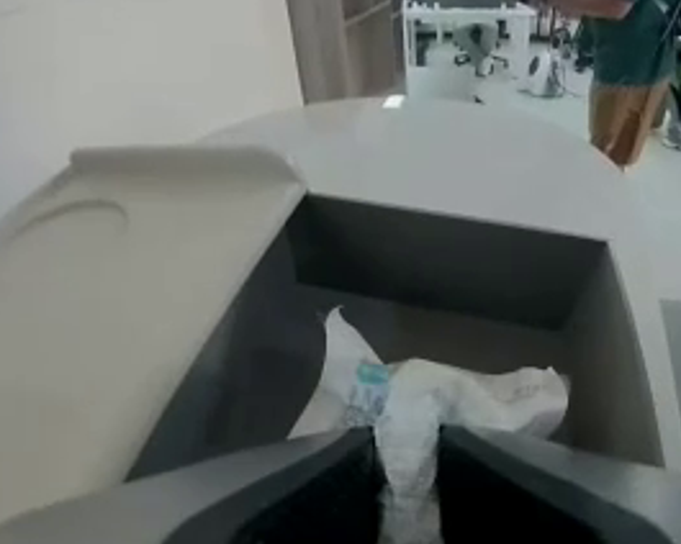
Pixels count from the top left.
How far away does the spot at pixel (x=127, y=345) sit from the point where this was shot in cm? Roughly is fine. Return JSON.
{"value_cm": 10}
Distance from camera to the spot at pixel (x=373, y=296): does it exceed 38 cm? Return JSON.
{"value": false}
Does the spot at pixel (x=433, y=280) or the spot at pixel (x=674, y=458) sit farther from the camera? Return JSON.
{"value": "spot at pixel (x=433, y=280)"}
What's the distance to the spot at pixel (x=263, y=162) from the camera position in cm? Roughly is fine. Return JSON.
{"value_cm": 15}
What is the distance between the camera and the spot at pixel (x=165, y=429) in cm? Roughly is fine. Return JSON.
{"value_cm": 11}
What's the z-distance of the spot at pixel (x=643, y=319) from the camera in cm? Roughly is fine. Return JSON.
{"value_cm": 10}
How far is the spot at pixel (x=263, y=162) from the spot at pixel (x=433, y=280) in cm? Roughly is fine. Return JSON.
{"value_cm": 9}
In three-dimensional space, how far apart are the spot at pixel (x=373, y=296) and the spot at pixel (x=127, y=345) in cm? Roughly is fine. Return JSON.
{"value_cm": 11}
